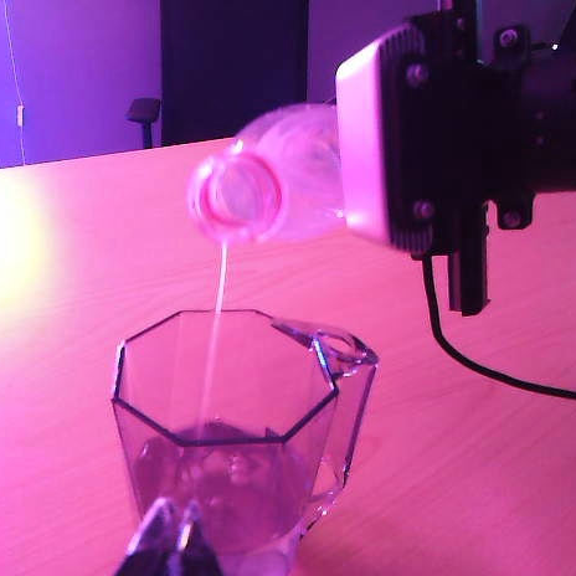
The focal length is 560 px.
### How far to the left or right of where the gripper is pointing is the mug, in mm? Tell me briefly.
Close to 9 mm right.

### How far in front of the end effector tip, along its axis, is the mug, in mm? Tell me briefly.
Roughly 132 mm.

